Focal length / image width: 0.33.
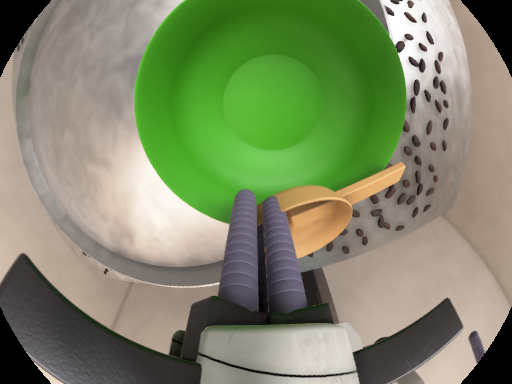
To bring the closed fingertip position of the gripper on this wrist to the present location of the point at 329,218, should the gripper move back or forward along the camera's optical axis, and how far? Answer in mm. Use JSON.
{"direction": "forward", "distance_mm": 42}

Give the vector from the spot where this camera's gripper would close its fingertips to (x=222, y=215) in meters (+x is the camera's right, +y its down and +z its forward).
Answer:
(-0.039, 0.016, 0.046)

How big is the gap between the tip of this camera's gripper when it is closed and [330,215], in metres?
0.094

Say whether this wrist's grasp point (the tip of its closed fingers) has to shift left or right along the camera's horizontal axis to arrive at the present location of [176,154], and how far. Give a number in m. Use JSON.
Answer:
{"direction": "left", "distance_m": 0.083}

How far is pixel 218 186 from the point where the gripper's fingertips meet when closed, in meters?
0.077

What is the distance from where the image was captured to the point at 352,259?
117.9 cm

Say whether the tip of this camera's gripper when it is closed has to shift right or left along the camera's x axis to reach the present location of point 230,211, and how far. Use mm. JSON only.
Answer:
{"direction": "left", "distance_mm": 31}

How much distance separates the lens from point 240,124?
0.196m

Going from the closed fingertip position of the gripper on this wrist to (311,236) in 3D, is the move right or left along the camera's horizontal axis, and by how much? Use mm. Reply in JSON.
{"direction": "right", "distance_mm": 69}

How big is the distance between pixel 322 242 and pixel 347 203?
8.3cm

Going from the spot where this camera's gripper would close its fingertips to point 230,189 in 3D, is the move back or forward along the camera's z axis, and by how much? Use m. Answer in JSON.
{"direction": "forward", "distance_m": 0.069}

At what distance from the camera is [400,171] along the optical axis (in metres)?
0.151

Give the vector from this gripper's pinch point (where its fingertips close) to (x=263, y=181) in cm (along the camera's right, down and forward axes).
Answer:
(0.9, -2.4, 8.8)

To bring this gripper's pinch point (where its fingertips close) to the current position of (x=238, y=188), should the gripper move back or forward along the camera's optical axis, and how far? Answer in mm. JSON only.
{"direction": "forward", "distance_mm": 76}

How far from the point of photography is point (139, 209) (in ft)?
0.913

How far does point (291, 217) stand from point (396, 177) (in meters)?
0.146

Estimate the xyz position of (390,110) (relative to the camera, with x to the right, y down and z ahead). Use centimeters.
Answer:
(14.8, -9.0, 12.9)

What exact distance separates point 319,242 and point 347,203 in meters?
0.085

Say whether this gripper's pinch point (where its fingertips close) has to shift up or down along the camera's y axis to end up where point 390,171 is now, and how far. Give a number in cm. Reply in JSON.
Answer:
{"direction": "up", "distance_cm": 3.4}

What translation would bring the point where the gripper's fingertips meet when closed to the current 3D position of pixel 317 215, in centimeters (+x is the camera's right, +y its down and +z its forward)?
(6.4, 1.4, 2.8)
